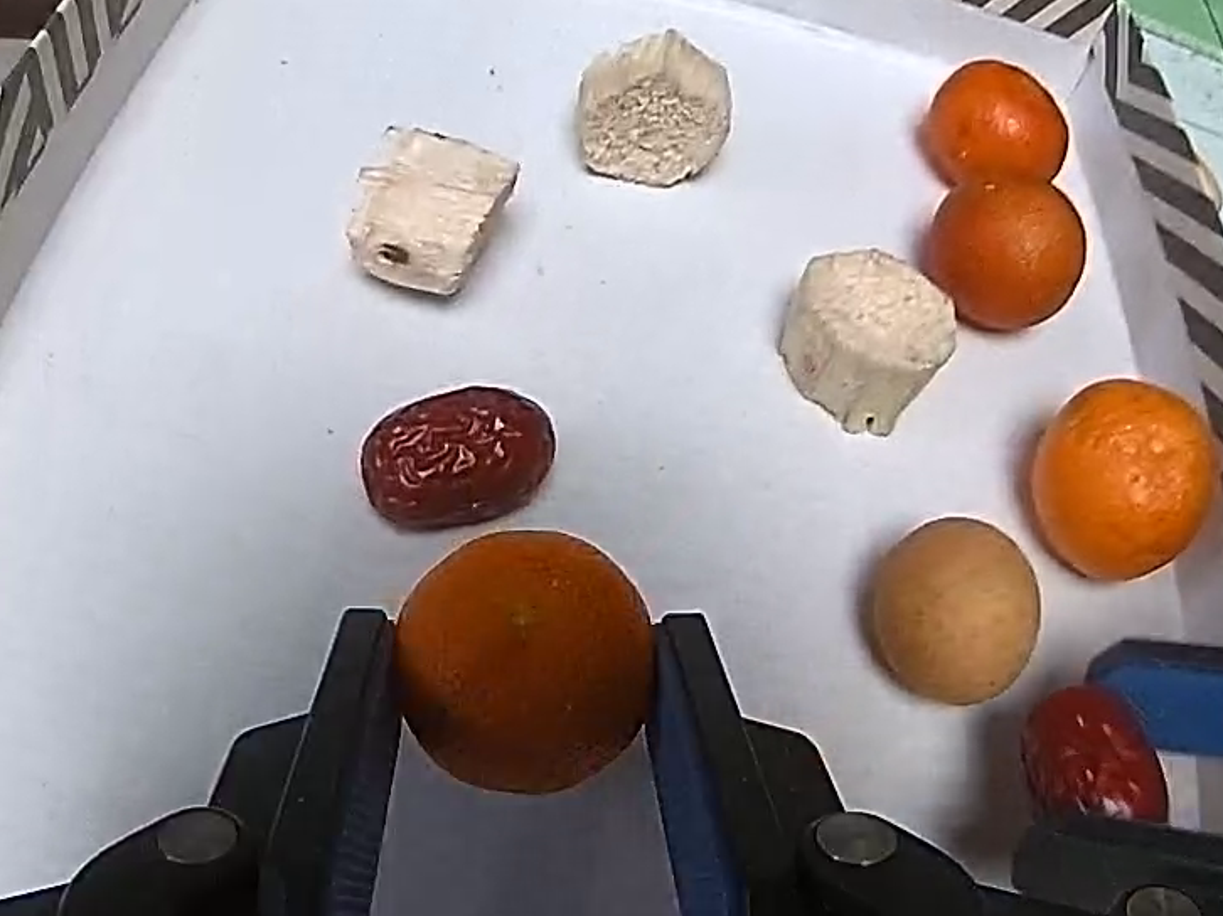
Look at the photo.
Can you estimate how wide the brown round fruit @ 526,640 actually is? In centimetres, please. roughly 2.9 cm
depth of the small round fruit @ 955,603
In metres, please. Approximately 0.135 m.
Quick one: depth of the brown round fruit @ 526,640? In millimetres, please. Maybe 109 mm.
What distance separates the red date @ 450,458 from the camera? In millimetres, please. It's about 146 mm away.
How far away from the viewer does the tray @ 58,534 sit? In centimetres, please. About 14.5 cm.
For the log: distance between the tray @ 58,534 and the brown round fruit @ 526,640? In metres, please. It's about 0.079 m.
